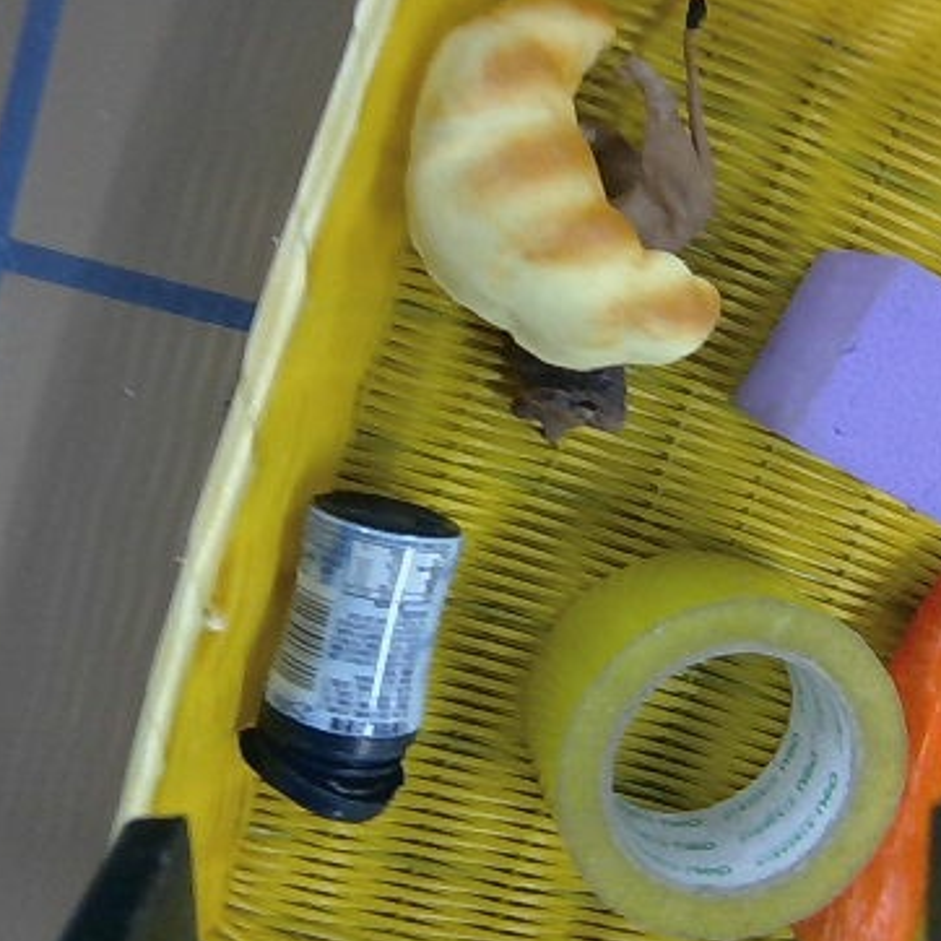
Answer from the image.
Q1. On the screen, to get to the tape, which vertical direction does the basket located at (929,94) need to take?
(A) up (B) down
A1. (B)

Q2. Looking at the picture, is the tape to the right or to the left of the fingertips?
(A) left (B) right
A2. (B)

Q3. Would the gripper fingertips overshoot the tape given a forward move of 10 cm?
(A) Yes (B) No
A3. (B)

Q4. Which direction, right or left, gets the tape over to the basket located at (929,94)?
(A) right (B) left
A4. (A)

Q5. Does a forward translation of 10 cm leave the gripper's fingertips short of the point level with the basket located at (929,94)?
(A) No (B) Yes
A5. (B)

